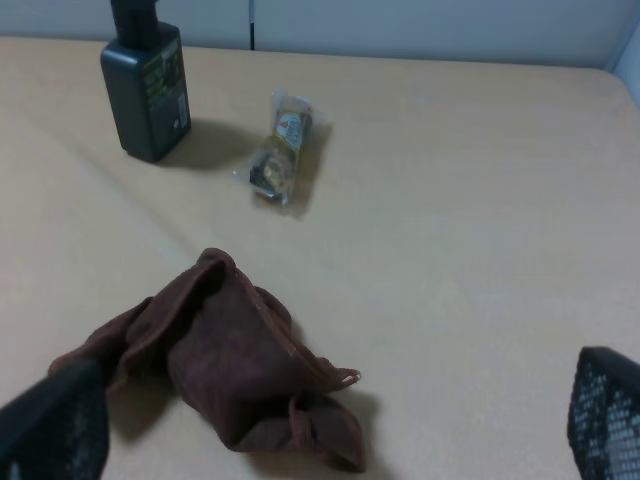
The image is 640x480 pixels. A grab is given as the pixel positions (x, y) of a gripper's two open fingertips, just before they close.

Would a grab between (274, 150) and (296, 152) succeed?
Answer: No

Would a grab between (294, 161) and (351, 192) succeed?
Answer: No

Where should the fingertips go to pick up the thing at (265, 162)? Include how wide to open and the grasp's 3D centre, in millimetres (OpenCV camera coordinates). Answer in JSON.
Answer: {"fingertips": [[243, 143], [326, 158]], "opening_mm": 76, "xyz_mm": [-33, -80, 544]}

